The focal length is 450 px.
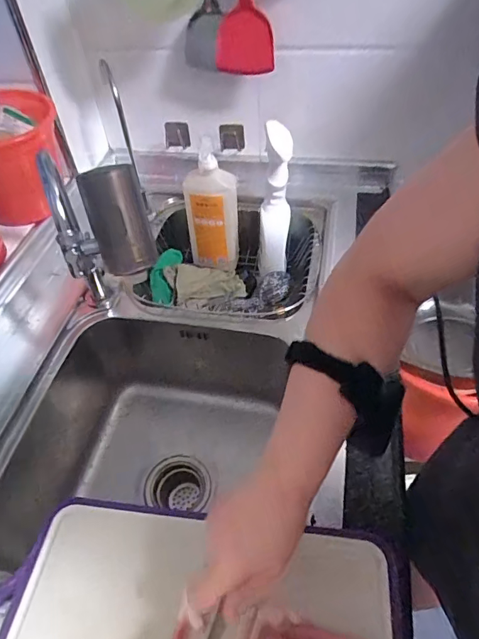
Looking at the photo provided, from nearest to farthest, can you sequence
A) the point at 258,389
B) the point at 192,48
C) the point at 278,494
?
1. the point at 278,494
2. the point at 192,48
3. the point at 258,389

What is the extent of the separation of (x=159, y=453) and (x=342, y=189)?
0.547m

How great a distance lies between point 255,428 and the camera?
2.435 feet

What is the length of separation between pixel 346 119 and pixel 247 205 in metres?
0.222

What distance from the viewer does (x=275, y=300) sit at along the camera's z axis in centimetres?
77.5

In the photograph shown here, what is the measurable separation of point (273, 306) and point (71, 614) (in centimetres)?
51.7

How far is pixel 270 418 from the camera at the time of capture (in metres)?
0.747

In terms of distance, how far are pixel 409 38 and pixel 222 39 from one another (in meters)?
0.224

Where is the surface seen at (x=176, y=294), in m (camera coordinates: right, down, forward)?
(-0.108, -0.042, 0.769)

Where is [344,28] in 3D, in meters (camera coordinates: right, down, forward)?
(0.119, -0.330, 0.517)

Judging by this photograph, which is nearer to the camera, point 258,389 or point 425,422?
point 258,389

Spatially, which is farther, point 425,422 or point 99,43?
point 425,422

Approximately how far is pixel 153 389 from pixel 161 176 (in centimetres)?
39.4

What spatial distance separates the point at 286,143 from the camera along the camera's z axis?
0.620 metres

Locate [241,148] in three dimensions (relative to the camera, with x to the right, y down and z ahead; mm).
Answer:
(4, -295, 780)

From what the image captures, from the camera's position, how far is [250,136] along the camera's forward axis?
29.65 inches

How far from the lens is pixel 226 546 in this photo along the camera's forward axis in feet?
1.101

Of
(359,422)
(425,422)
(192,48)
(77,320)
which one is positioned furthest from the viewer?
(425,422)

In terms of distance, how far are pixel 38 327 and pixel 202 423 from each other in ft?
1.010

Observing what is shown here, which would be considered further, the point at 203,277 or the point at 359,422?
the point at 203,277

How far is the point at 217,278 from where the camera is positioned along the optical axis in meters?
0.798

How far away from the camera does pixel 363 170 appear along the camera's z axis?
0.757m

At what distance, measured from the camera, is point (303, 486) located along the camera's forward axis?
345 mm
